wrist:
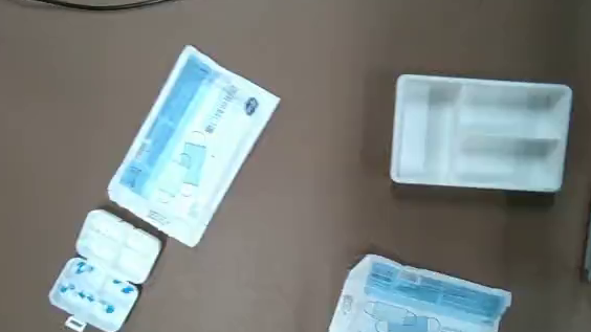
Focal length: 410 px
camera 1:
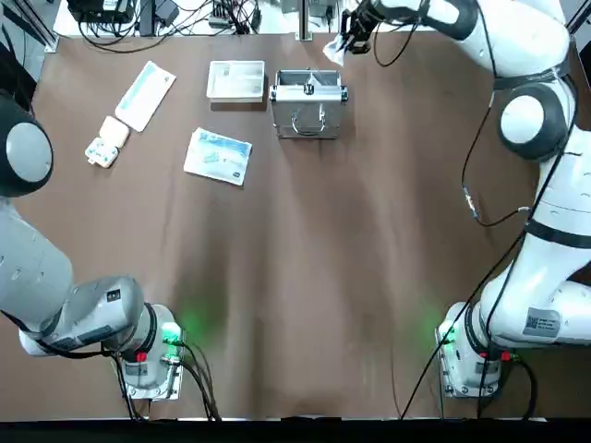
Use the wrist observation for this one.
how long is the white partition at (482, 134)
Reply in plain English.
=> That's around 24.0 centimeters.
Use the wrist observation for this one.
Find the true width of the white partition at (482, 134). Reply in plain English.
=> roughly 14.9 centimeters
